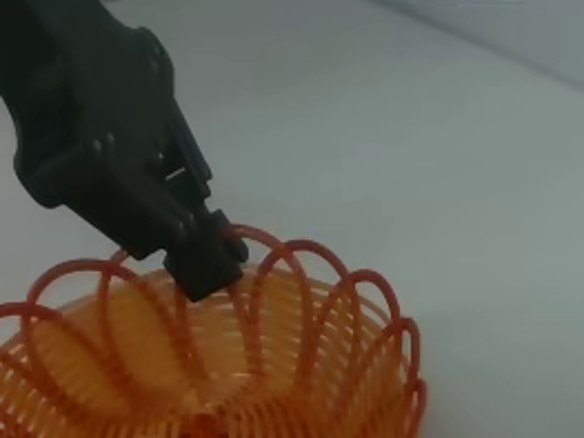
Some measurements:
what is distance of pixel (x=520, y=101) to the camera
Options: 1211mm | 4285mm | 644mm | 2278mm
644mm
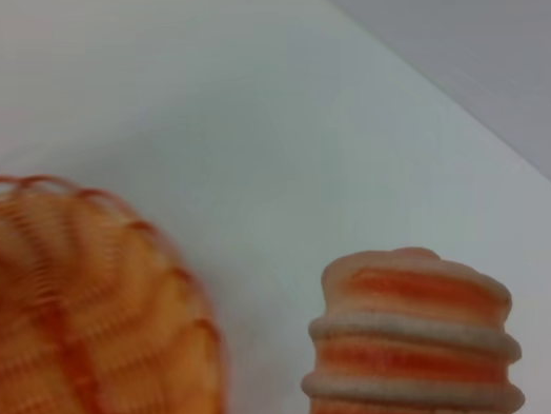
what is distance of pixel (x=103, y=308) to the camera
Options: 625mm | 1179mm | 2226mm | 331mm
331mm
